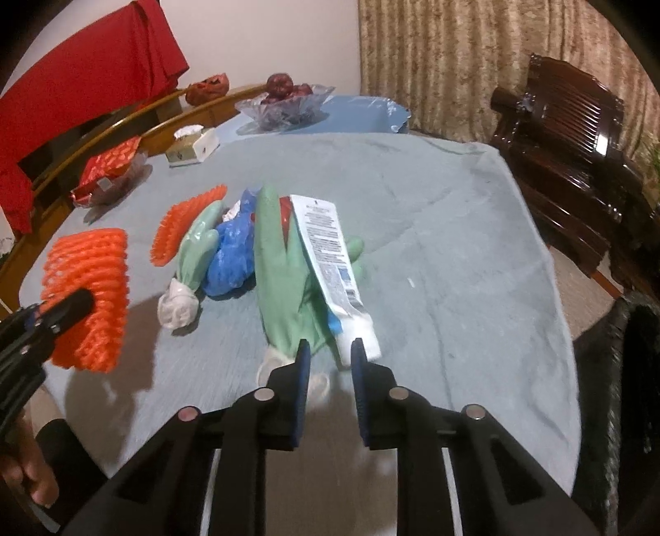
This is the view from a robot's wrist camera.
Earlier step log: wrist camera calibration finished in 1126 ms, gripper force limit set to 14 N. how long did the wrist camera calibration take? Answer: The wrist camera calibration took 1126 ms.
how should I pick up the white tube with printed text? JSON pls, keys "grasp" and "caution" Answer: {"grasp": "close the jaws across its narrow width near the middle", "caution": "squeeze gently so it isn't crushed, and avoid snagging the green glove beneath it"}
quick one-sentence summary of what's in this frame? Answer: A robot's open black gripper faces a cloth-covered table with assorted items piled on it, including a white tube, green gloves and bumpy orange pieces, with wooden seating and a curtain behind.
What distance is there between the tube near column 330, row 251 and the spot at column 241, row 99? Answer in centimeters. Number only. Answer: 137.6
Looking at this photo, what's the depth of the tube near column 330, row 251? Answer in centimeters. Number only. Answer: 19.1
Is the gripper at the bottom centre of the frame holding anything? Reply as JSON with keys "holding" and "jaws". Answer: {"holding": null, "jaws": "open"}
